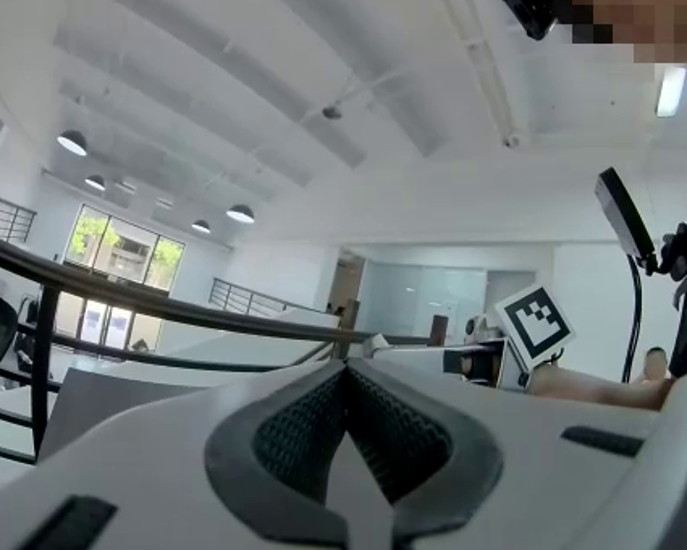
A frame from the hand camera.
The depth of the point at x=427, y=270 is 5.26m.
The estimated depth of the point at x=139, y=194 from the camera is 5.13m.
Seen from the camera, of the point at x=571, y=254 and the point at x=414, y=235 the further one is the point at x=414, y=235.
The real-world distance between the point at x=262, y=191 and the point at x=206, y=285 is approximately 3.46m.
